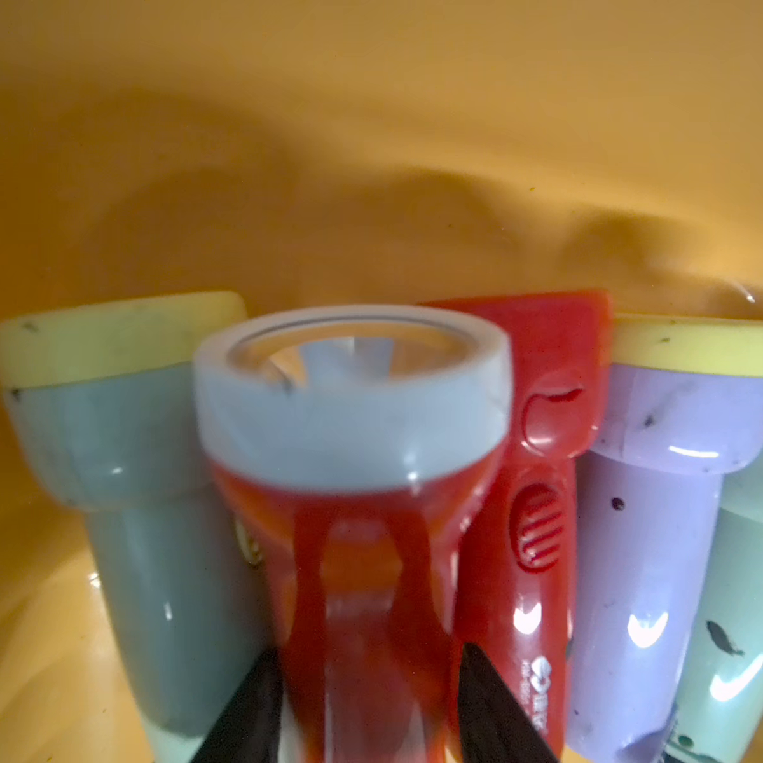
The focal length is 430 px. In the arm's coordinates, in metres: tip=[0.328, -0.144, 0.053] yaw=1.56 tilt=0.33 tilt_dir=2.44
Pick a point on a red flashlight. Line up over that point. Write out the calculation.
Red flashlight: pixel (517, 547)
Going straight down, the gripper lands at: (371, 650)
Gap right in the picture ≈ 0.031 m
Gap up in the picture ≈ 0.022 m
Picture right, in the arm's axes = (cos(yaw), sin(yaw)) = (cos(1.56), sin(1.56)) = (0.011, 1.000)
Picture up, in the arm's axes = (-sin(yaw), cos(yaw)) = (-1.000, 0.011)
Move = gap right * picture right + gap up * picture up = 0.031 * (0.011, 1.000) + 0.022 * (-1.000, 0.011) = (-0.022, 0.031) m
Goal = tip + move = (0.328, -0.144) + (-0.022, 0.031) = (0.306, -0.113) m
Length of the move = sqrt((-0.022)^2 + 0.031^2) = 0.038 m
Lined up already (within 0.02 m)? 0.038 >= 0.02, so no
